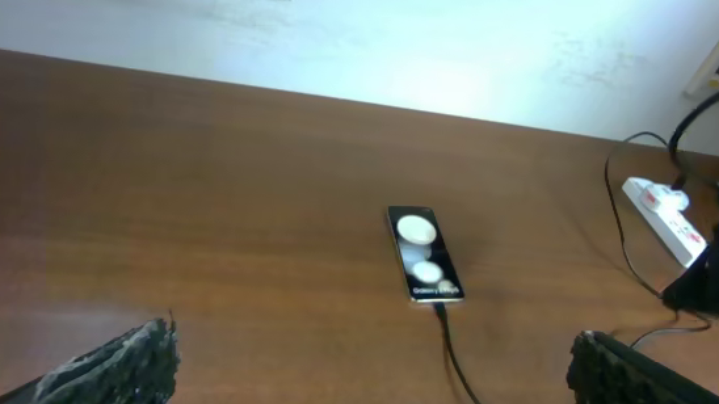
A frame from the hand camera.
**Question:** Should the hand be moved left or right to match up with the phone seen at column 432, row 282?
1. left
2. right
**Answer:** 2

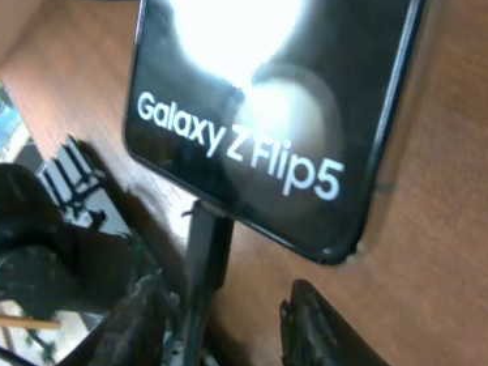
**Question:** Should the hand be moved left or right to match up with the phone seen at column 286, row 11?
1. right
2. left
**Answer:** 1

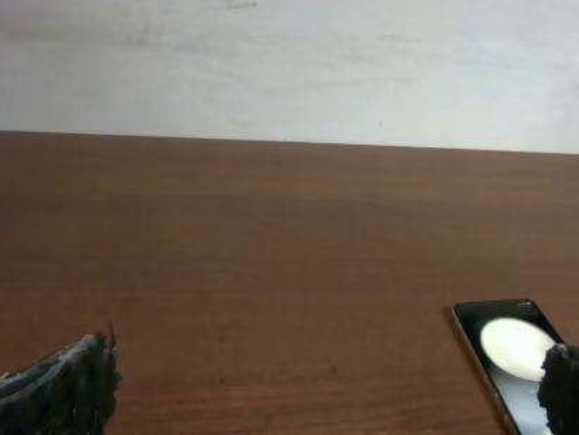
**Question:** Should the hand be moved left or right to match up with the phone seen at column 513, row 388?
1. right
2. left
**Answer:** 1

